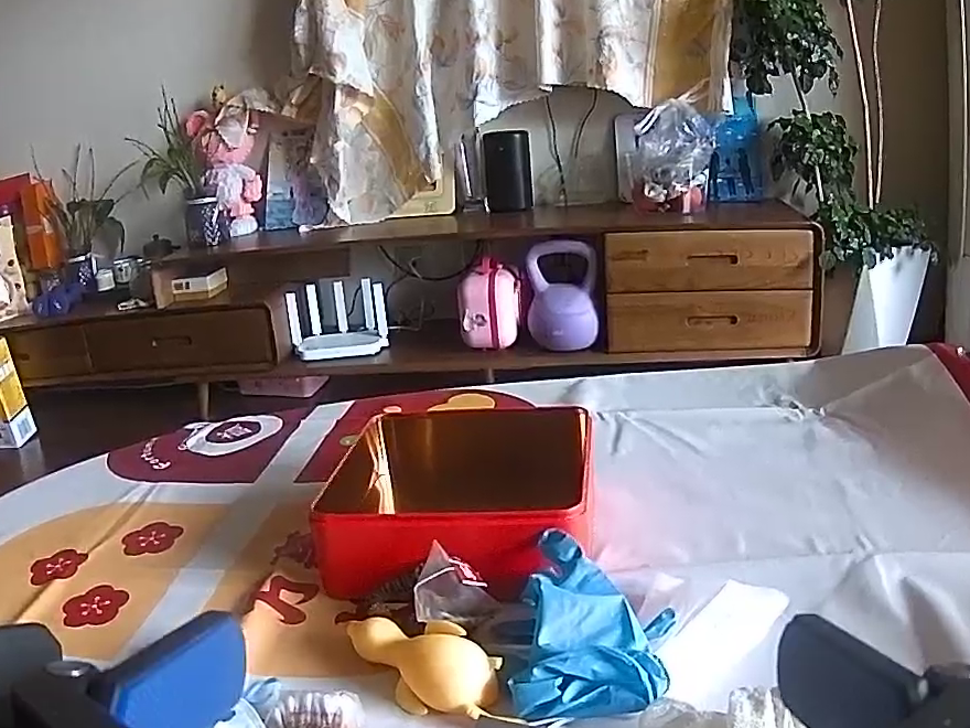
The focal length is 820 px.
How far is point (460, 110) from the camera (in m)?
1.99
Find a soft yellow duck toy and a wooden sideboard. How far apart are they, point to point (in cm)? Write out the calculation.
Soft yellow duck toy: at (444, 670), depth ≈ 42.0 cm
Wooden sideboard: at (720, 286), depth ≈ 189.2 cm
Gap in the image plane ≈ 69.9 cm
Depth gap = 189.2 − 42.0 = 147.2 cm
Total distance = √(gap in the image plane² + depth gap²) = √(69.9² + 147.2²) = 163.0 cm
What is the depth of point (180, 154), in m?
2.14
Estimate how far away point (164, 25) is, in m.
2.05
